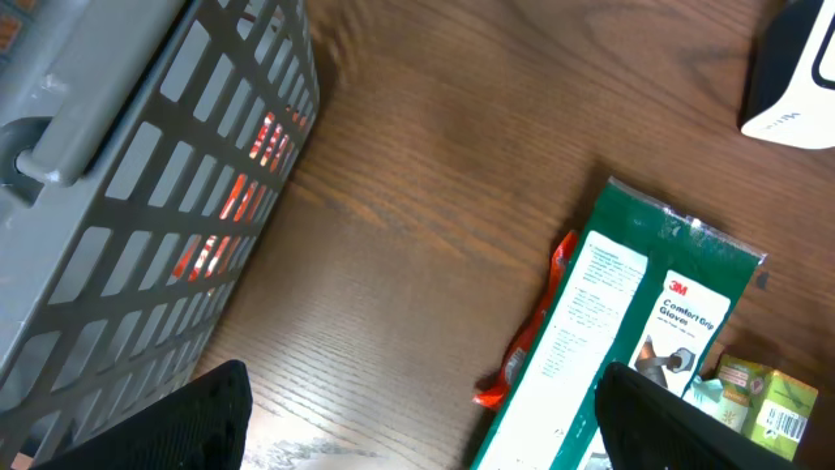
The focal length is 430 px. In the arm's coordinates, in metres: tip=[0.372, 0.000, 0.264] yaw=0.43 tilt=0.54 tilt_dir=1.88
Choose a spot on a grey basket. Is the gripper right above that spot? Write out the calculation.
Grey basket: pixel (128, 234)
Spot straight below the gripper: (396, 300)
Error right in the image ≈ -0.097 m
Error up in the image ≈ 0.038 m
Image right, in the arm's axes = (cos(yaw), sin(yaw)) = (cos(0.43), sin(0.43)) = (0.909, 0.417)
Image up, in the arm's axes = (-sin(yaw), cos(yaw)) = (-0.417, 0.909)
Move = error right × image right + error up × image up = -0.097 × (0.909, 0.417) + 0.038 × (-0.417, 0.909) = (-0.104, -0.006) m
Goal = tip + move = (0.372, 0.000) + (-0.104, -0.006) = (0.268, -0.006) m
Distance to move = √((-0.104)² + (-0.006)²) = 0.104 m
Lined up (within 0.02 m)? 0.104 ≥ 0.02, so no
